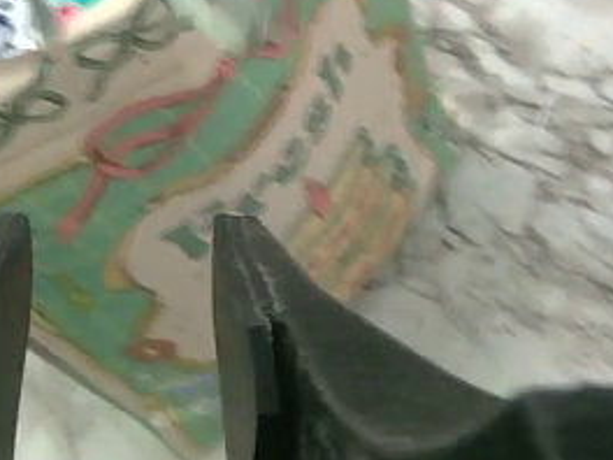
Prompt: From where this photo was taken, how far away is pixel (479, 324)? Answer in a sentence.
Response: The camera's distance to pixel (479, 324) comes out to 39.6 centimeters.

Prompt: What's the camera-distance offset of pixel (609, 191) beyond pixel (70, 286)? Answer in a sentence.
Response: The camera's distance to pixel (609, 191) is greater than its distance to pixel (70, 286) by 13.9 centimeters.

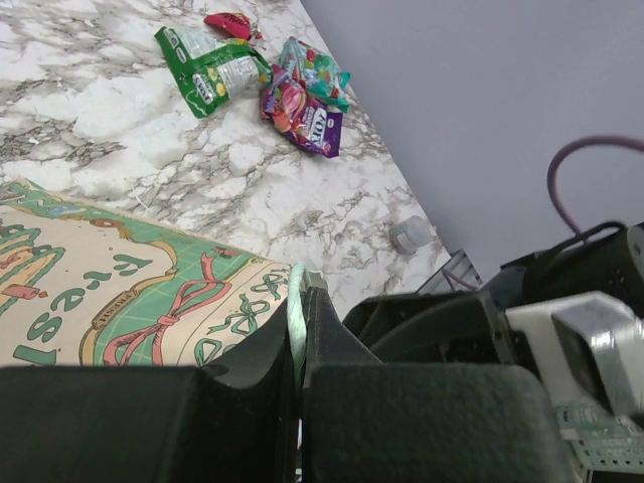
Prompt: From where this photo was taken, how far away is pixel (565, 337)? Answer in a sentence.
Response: The camera's distance to pixel (565, 337) comes out to 18.7 centimeters.

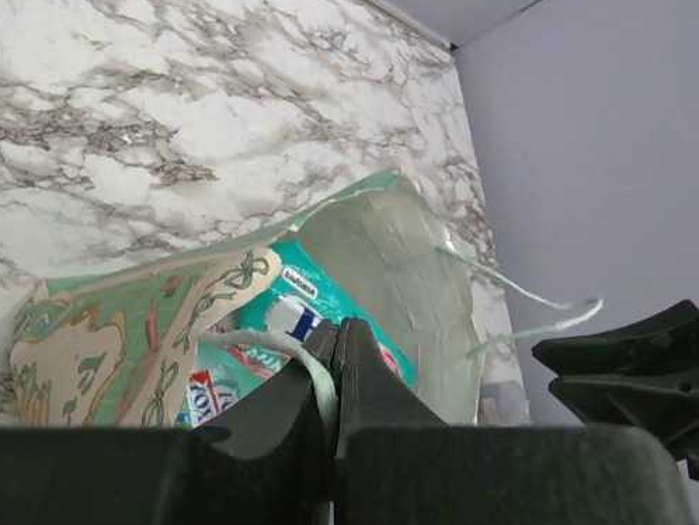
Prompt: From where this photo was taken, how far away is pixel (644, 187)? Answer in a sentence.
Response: The camera's distance to pixel (644, 187) comes out to 81.4 centimeters.

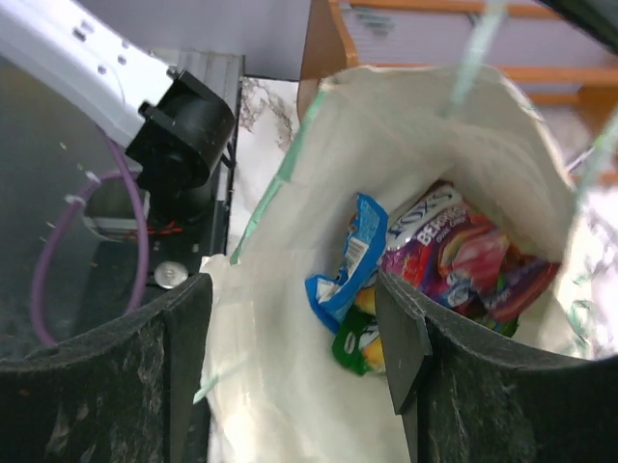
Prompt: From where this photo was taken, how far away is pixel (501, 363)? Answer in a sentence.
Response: The camera's distance to pixel (501, 363) comes out to 6.0 centimeters.

